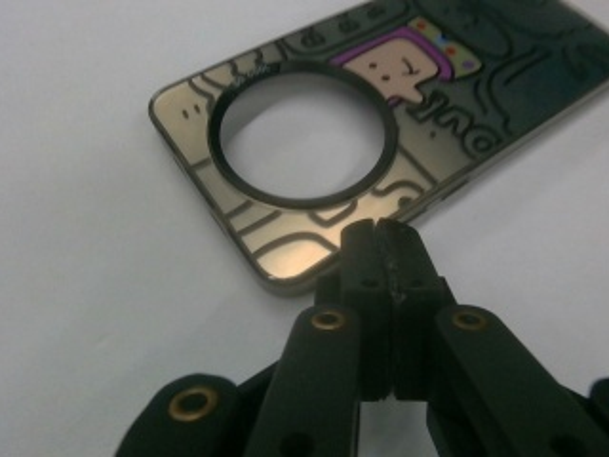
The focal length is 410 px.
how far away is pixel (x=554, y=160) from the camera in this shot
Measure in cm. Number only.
13.5
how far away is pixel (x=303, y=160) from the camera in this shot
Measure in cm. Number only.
13.5
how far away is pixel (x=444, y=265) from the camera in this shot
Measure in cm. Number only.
11.7
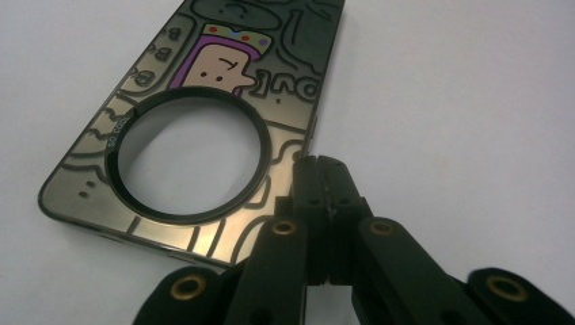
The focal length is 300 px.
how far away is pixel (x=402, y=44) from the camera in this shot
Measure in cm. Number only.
16.9
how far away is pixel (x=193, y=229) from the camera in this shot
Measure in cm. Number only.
8.4
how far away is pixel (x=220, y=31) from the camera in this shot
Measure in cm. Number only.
12.9
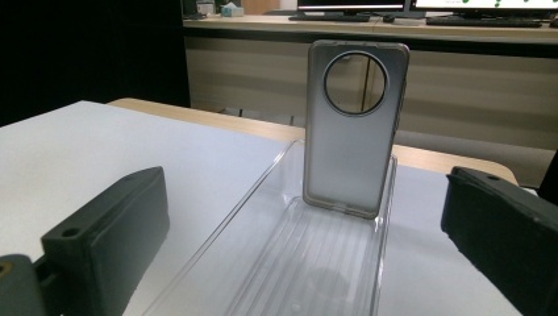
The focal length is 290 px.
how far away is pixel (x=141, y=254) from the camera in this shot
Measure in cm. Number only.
7.5
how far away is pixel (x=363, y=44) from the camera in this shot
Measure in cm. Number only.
22.4
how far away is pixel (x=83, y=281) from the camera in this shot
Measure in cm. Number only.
5.7
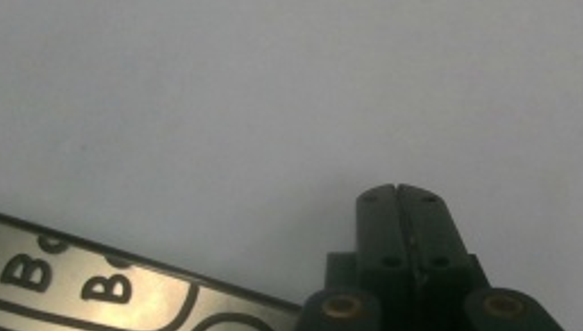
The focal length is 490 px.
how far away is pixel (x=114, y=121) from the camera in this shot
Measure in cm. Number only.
11.8
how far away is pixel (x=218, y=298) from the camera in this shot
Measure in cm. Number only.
9.7
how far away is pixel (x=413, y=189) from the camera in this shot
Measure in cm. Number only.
9.4
